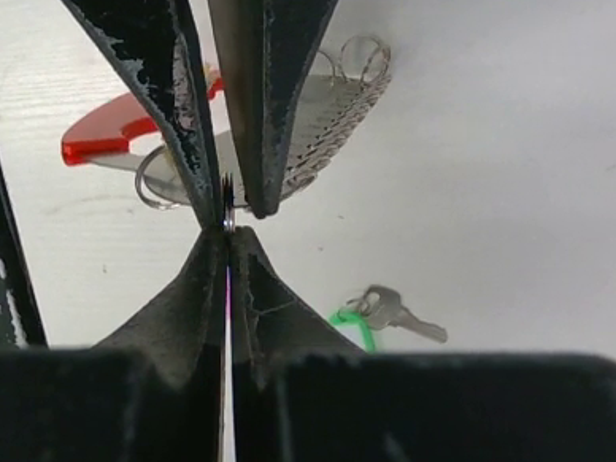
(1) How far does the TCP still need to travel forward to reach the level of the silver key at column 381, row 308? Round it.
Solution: 3 in
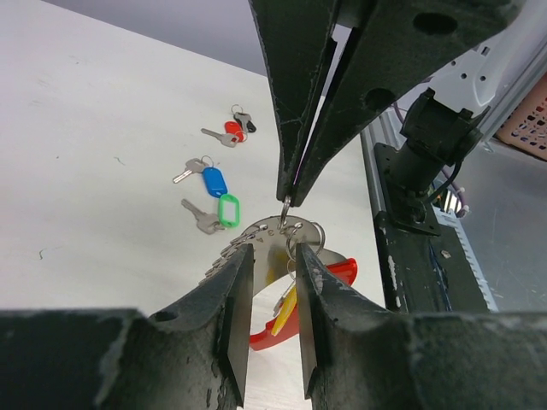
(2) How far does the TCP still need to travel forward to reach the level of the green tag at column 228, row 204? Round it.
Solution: 6 in
